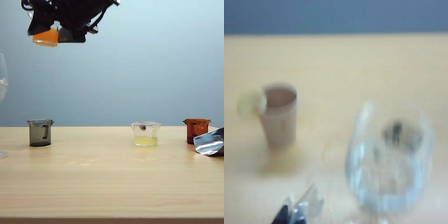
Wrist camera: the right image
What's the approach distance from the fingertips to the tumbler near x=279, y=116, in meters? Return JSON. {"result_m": 0.288}
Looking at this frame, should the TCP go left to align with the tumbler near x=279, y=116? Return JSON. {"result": true}
